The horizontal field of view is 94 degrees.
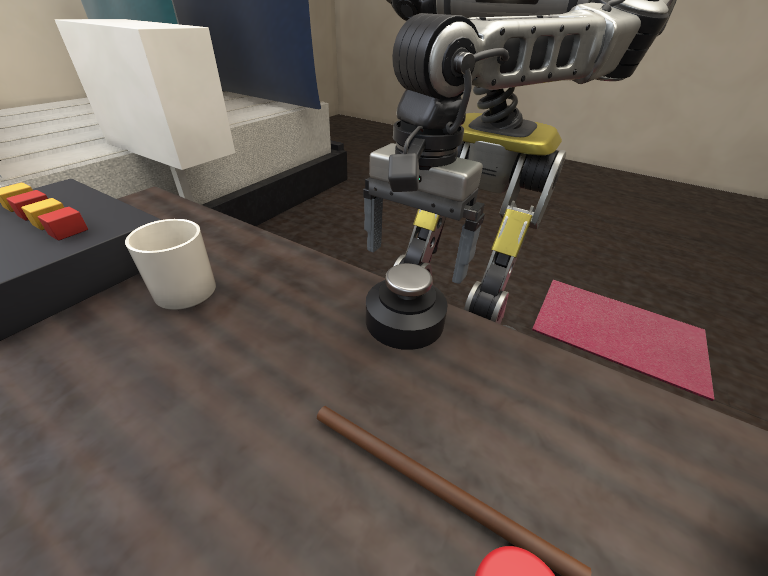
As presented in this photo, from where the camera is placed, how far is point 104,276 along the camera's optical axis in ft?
1.720

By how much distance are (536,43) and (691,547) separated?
0.466 m

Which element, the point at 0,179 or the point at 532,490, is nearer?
the point at 532,490

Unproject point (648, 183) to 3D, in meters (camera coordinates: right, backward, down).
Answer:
(2.203, -2.996, -0.870)

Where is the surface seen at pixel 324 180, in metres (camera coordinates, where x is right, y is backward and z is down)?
(-0.428, -2.589, -0.774)

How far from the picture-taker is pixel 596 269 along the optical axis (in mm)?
1955

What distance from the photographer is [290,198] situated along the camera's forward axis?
2.358 m

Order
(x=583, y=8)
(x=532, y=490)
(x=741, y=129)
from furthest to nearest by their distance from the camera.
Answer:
(x=741, y=129) > (x=583, y=8) > (x=532, y=490)

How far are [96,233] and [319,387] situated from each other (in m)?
0.411

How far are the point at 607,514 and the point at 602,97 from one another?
11.994 feet

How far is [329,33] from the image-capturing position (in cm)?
389.7

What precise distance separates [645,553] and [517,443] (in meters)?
0.122

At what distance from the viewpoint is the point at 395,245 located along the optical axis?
6.807 feet

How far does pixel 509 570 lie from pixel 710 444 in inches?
11.81

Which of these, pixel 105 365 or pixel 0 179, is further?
pixel 0 179

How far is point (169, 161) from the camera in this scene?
1424 mm

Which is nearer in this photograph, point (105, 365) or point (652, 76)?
point (105, 365)

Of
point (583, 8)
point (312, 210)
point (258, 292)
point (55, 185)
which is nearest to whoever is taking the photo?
point (583, 8)

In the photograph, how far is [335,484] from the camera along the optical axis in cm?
32.9

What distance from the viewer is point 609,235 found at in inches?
89.07

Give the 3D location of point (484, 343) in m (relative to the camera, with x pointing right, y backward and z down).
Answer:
(0.133, -0.475, 0.073)

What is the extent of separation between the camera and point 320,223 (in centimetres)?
224.8

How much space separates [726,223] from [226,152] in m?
3.154
